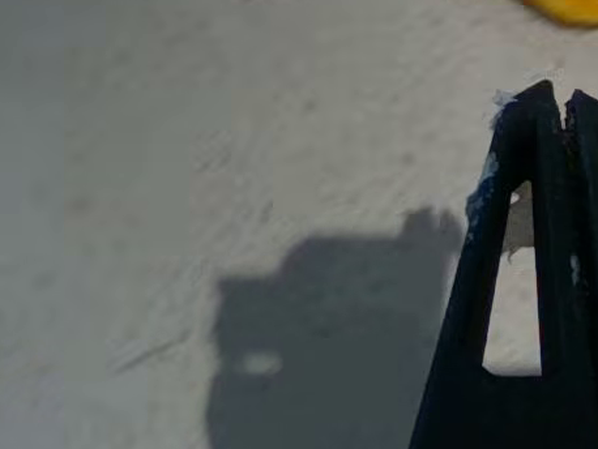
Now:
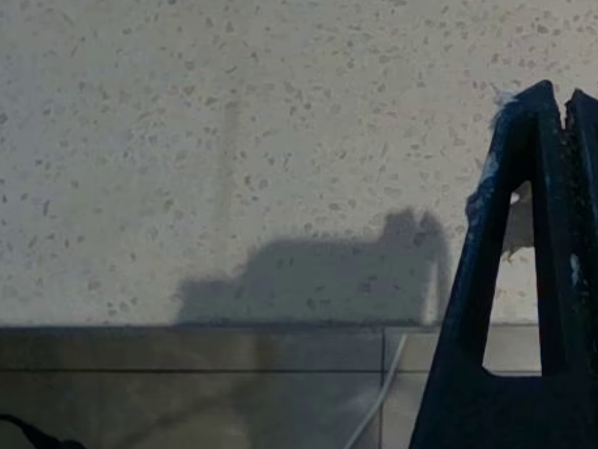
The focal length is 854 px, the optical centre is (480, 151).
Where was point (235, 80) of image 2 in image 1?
out of view
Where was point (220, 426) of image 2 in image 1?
out of view
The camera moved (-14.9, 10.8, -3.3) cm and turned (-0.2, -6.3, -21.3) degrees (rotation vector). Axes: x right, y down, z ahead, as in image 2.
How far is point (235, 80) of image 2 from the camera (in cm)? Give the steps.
Match in image 1: out of view, so can't triangulate
Depth by eye ≈ 30.7 cm
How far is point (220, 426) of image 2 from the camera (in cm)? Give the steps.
Match in image 1: out of view, so can't triangulate
Depth by eye ≈ 108.7 cm
